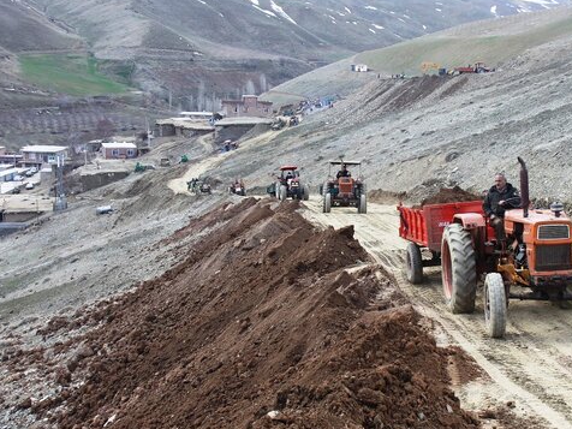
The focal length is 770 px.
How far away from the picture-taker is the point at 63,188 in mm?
61118

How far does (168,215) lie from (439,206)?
917 inches

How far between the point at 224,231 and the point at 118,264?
14.0 feet

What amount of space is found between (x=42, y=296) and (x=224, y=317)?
11.3 metres

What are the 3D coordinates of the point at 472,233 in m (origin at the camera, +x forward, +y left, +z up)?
(10.98, -2.69, -0.28)

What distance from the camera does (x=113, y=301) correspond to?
19210 millimetres

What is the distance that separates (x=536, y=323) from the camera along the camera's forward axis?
988 centimetres

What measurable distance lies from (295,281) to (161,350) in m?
2.55

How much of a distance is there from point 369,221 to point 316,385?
14763mm

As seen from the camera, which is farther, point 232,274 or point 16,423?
point 232,274

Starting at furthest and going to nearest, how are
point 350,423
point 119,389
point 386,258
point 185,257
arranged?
point 185,257 → point 386,258 → point 119,389 → point 350,423

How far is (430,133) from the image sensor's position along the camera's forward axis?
37.0 m

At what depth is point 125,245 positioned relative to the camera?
28.4m

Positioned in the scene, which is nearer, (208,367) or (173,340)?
(208,367)

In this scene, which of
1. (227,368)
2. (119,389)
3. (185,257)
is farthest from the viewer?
(185,257)

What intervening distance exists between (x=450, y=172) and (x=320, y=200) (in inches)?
201

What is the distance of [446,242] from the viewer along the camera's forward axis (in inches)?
441

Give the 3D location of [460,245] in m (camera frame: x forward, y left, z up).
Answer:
(10.47, -2.40, -0.43)

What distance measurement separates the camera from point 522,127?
30.5 meters

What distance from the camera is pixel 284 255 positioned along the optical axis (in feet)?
50.3

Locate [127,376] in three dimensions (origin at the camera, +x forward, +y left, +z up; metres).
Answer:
(12.53, 2.52, -2.60)

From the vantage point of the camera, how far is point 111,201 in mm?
47794

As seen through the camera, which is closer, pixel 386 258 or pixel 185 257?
pixel 386 258
